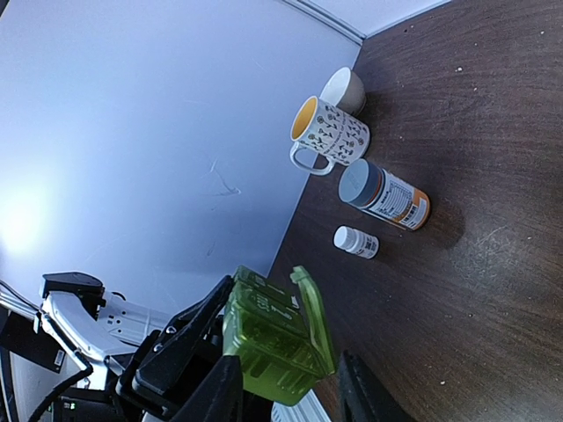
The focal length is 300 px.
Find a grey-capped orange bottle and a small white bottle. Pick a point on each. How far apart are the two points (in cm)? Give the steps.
Grey-capped orange bottle: pixel (368, 186), depth ≈ 29.8 cm
Small white bottle: pixel (353, 241), depth ≈ 38.6 cm
Difference across the image ≈ 6.5 cm
Depth difference = 38.6 - 29.8 = 8.8 cm
Total distance = √(difference across the image² + depth difference²) = √(6.5² + 8.8²) = 10.9 cm
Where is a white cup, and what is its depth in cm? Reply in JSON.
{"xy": [343, 91], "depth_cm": 54.9}
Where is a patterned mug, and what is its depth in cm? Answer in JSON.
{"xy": [323, 129], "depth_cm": 47.0}
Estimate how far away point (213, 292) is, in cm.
15.4
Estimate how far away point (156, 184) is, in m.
0.641
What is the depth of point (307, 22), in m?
0.676
